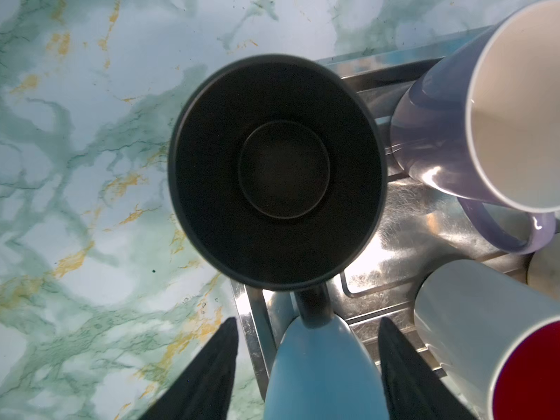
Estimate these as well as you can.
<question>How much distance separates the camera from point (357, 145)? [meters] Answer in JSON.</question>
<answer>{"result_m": 0.100}</answer>
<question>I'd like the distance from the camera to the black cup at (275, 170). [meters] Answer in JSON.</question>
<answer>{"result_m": 0.171}</answer>
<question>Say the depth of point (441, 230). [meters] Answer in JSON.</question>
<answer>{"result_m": 0.189}</answer>
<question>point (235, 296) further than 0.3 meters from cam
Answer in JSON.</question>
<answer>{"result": false}</answer>
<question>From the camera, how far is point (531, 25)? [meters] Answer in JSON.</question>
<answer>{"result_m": 0.089}</answer>
